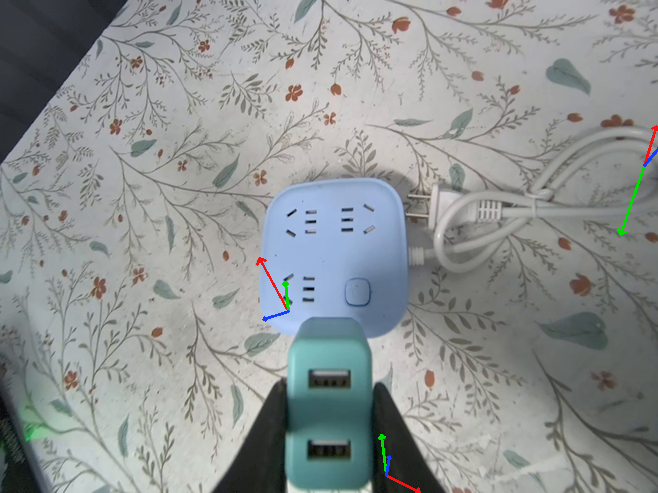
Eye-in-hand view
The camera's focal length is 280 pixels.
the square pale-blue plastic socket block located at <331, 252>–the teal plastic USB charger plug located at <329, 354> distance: 101 mm
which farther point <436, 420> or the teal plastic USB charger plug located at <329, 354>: Point <436, 420>
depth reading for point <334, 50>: 244 mm
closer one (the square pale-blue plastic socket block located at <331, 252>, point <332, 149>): The square pale-blue plastic socket block located at <331, 252>
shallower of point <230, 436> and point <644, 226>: Point <644, 226>
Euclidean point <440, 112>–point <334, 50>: 111 mm
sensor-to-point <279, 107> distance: 249 mm
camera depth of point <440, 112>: 209 mm
